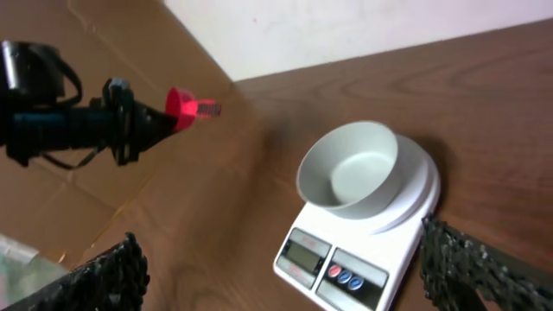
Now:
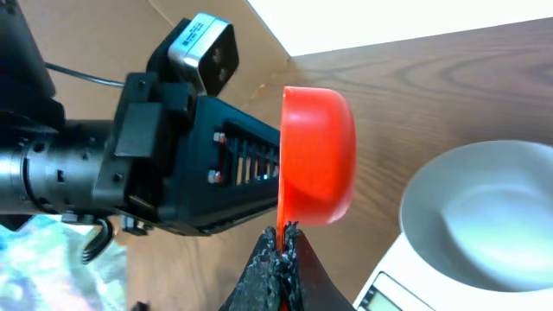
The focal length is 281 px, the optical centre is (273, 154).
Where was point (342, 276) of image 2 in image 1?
[270, 242]
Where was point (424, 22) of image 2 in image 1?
[330, 51]
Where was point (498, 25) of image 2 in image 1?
[376, 54]
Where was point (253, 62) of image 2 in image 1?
[198, 86]
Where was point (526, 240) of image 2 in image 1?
[372, 184]
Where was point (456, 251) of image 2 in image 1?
[336, 200]
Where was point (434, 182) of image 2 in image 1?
[321, 156]
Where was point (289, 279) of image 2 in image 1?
on the gripper
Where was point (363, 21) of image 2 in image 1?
[286, 50]
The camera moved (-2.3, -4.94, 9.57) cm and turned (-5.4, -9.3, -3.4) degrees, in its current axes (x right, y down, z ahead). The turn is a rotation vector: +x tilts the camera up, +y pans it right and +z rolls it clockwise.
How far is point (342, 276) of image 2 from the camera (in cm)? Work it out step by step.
Same point in image 1: (270, 242)
Lens distortion: small
Without the rotation = (270, 242) rotated by (5.4, 9.3, 3.4) degrees = (311, 215)
Disparity in y = 215 - 276 = -61 px
Pixels from centre = 215 - 154 = 61 px
Depth = (focal length * move down - pixels from centre * move ahead) / disparity = (281 * (-4.94) - 61 * 9.57) / (-61) = (-1388.14 - 583.77) / (-61) = -1971.91 / (-61) = 32.3 cm
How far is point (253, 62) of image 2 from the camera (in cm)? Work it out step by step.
Same point in image 1: (198, 86)
Lens distortion: small
Without the rotation = (198, 86) rotated by (5.4, 9.3, 3.4) degrees = (249, 57)
Disparity in y = 57 - 62 = -5 px, too small to triangulate
Depth by eye ~ 93.0 cm
